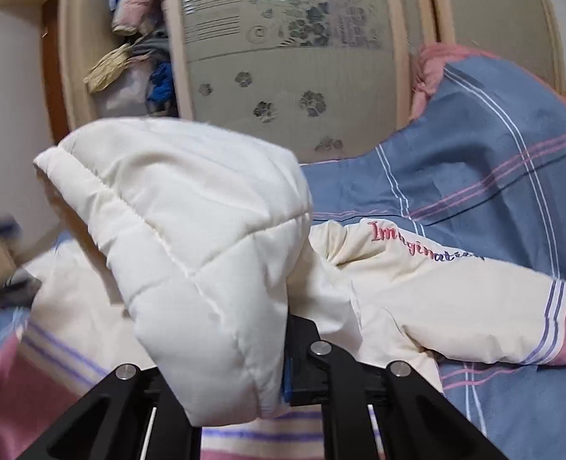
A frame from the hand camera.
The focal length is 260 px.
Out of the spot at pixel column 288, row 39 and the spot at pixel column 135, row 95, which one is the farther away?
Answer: the spot at pixel column 135, row 95
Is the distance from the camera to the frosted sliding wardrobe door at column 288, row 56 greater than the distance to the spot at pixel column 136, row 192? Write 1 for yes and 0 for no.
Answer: 1
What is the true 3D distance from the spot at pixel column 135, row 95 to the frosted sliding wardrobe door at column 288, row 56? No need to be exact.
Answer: 64 cm
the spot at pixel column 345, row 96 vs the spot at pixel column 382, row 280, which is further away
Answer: the spot at pixel column 345, row 96
